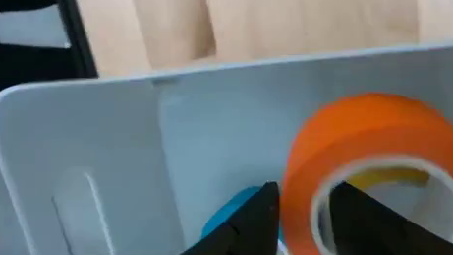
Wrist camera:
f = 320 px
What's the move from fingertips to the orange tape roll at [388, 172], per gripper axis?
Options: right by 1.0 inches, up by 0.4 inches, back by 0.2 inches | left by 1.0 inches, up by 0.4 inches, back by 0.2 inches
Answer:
right by 1.0 inches, up by 0.4 inches, back by 0.2 inches
